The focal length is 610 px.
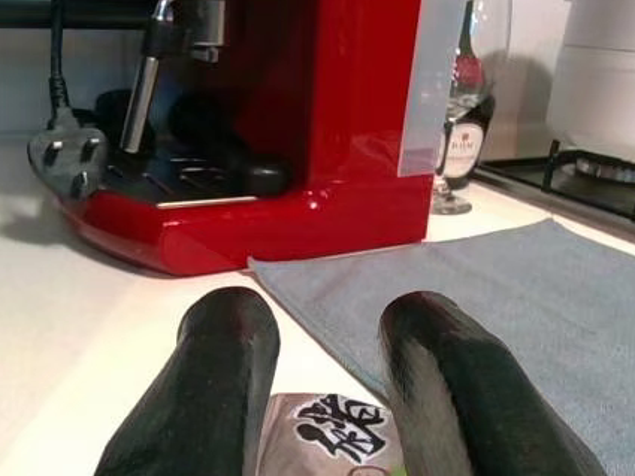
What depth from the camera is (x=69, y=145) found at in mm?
353

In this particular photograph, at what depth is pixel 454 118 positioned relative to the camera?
533 mm

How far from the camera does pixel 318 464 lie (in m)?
0.183

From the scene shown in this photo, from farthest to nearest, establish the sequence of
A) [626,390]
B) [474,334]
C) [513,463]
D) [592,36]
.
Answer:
[592,36]
[626,390]
[474,334]
[513,463]

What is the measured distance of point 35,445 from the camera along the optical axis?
0.714 ft

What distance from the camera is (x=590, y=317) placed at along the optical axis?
0.352m

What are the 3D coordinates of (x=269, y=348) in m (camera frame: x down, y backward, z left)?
(0.017, -0.093, 0.008)

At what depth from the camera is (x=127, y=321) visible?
0.310 m

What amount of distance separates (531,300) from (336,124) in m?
0.159

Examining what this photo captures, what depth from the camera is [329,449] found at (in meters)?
0.188

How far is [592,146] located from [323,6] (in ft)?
1.149

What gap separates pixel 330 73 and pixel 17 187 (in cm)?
28.2

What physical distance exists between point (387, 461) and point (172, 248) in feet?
0.679

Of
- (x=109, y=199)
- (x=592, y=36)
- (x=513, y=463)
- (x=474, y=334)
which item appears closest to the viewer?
(x=513, y=463)

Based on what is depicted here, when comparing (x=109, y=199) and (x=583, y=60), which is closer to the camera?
(x=109, y=199)

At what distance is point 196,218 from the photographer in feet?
1.166

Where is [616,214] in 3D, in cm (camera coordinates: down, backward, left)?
(-2.0, -53.0, -25.2)

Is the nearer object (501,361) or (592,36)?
(501,361)

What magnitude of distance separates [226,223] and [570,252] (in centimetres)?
25.4

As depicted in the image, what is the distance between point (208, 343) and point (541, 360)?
26.0 cm

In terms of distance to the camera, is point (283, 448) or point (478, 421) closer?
point (478, 421)

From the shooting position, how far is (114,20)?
1.246ft

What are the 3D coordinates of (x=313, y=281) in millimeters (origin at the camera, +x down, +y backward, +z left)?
(27, -371, 4)
